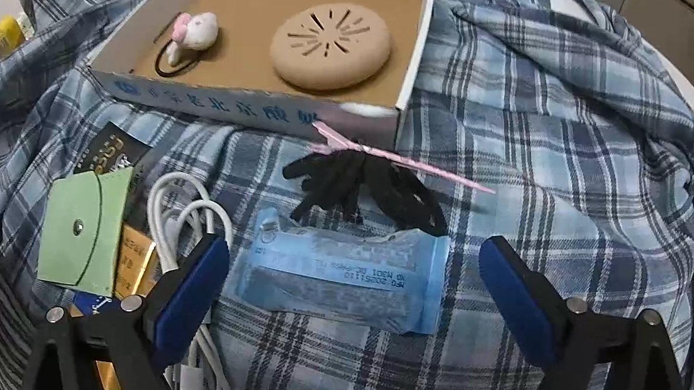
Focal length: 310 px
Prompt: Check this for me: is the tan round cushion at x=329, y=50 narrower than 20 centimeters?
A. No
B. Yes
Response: B

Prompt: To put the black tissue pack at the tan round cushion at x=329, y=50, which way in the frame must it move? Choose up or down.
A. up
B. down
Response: A

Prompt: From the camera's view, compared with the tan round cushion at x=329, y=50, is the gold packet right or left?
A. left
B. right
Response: A

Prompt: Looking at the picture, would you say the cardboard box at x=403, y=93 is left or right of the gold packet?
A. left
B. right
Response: B

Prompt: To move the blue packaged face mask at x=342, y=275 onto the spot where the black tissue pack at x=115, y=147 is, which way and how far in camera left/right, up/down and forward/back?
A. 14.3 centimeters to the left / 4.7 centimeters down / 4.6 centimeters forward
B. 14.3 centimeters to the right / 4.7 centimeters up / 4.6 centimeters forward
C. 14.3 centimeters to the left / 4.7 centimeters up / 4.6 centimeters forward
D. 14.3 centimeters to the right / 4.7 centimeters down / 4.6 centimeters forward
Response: C

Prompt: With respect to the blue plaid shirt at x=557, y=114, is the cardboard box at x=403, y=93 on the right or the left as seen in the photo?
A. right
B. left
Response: B

